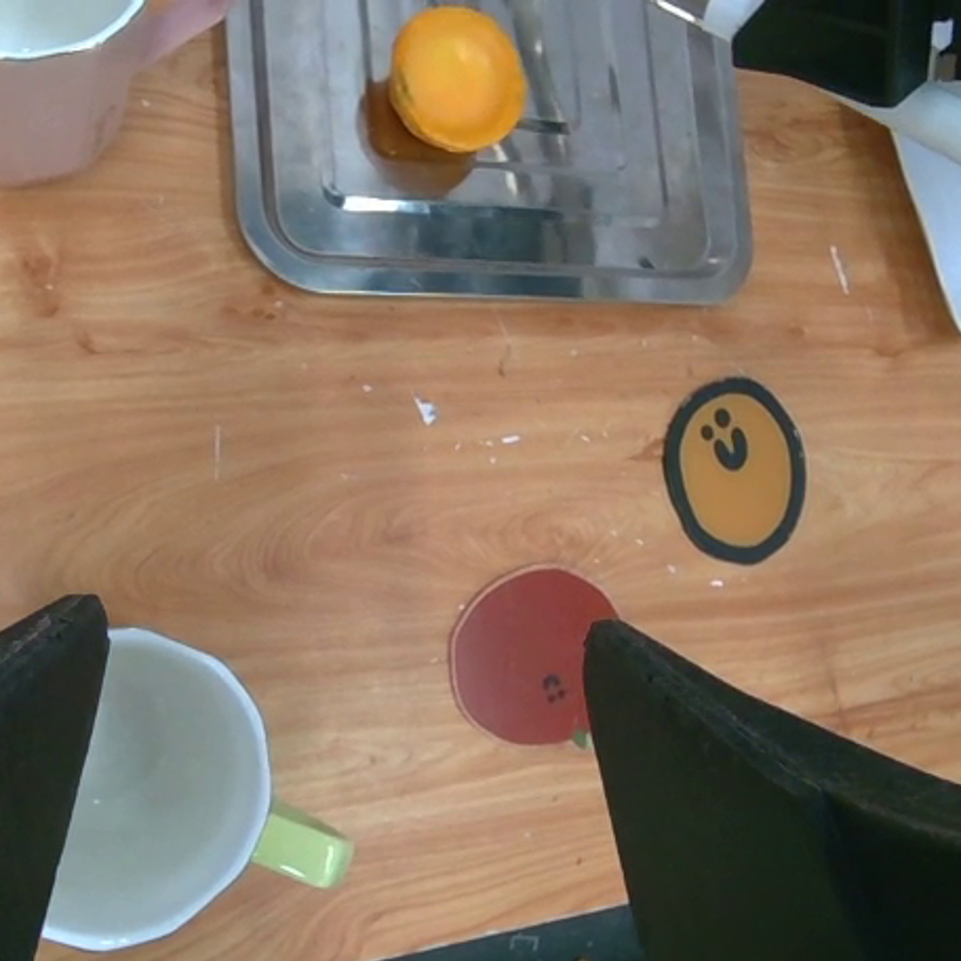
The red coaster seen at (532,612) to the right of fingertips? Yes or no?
Yes.
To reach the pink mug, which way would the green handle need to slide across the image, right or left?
left
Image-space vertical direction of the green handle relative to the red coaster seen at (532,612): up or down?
down
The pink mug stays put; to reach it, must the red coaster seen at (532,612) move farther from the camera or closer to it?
closer
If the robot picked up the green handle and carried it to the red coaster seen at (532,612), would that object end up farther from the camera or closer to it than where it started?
farther
